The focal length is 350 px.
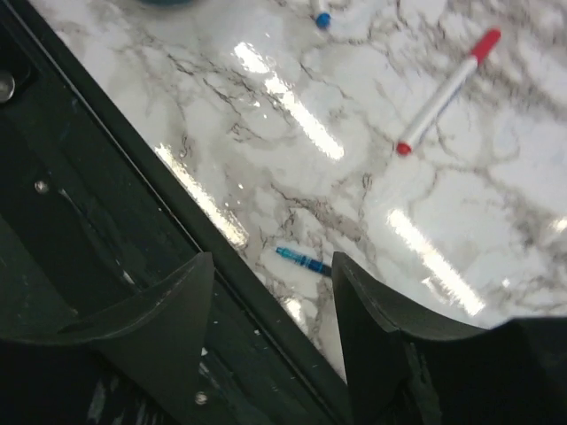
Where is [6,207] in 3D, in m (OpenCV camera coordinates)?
(-0.260, -0.006, 0.320)

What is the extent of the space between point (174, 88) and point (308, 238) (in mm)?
178

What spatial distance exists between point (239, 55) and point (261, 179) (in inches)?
4.38

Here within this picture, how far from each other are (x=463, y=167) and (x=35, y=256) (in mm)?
385

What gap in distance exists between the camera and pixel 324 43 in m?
0.30

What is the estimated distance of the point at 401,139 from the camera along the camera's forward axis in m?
0.29

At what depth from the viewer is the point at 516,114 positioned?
280mm

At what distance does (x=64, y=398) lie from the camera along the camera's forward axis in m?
0.05

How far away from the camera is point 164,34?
0.31 meters

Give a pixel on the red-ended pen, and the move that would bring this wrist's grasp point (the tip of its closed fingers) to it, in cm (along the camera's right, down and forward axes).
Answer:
[444,93], offset (13.6, -11.9, 13.5)

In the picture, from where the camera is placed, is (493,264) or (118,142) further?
(118,142)

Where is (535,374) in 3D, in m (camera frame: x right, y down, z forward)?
(0.024, 0.016, 0.033)

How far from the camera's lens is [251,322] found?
0.980 ft

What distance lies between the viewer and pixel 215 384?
29.9 centimetres

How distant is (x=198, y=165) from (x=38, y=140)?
0.16 m

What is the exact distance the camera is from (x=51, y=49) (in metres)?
0.32

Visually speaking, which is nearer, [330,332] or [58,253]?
[330,332]

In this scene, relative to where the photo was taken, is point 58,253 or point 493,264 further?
point 58,253
